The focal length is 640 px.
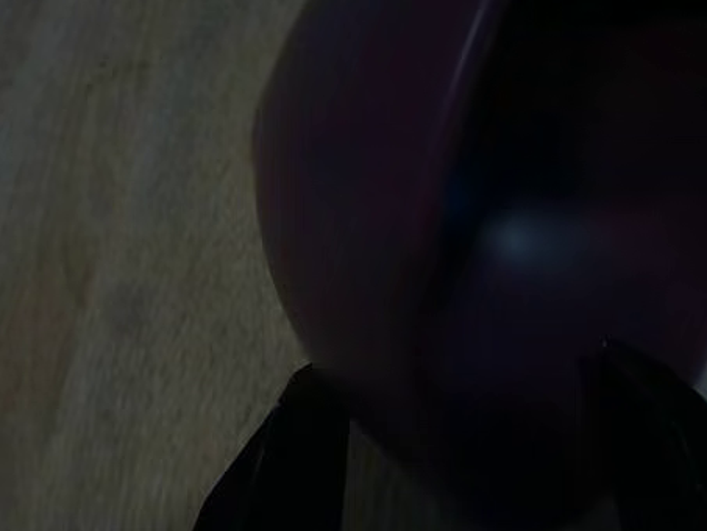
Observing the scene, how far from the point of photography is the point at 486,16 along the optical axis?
0.060 m

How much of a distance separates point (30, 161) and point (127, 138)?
3.7 cm

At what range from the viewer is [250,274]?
0.179 metres

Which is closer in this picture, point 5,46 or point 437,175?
point 437,175

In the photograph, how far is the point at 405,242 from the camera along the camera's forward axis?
0.066 meters

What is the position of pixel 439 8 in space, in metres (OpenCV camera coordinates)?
(0.009, -0.026, 0.065)

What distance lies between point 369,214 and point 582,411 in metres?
0.067

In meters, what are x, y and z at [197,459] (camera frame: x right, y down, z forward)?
(-0.039, 0.049, 0.162)

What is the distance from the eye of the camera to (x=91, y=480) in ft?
0.555

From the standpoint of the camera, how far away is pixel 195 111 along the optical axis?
0.691 ft

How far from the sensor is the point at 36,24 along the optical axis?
255 millimetres

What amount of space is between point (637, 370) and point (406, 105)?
2.10 inches

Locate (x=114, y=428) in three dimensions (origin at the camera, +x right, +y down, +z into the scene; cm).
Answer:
(-6.3, 4.3, 17.3)

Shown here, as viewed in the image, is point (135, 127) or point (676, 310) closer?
point (676, 310)

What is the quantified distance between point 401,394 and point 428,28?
4.4cm

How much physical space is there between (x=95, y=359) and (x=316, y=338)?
0.113 meters

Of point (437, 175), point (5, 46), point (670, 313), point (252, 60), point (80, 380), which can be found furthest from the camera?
point (5, 46)

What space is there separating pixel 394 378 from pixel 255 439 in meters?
0.020

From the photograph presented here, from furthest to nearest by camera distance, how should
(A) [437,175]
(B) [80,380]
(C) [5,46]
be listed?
(C) [5,46], (B) [80,380], (A) [437,175]

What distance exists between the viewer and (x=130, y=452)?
0.553 ft

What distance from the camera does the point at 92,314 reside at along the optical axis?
0.190 m

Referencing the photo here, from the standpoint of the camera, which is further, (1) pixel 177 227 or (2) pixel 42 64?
(2) pixel 42 64

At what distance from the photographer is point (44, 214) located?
0.213 metres
